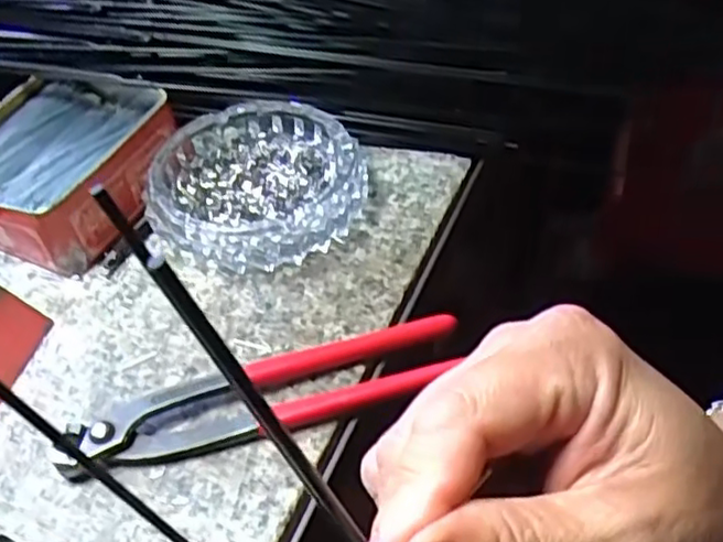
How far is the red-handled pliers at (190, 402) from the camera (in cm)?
35.3
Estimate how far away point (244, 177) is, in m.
0.410
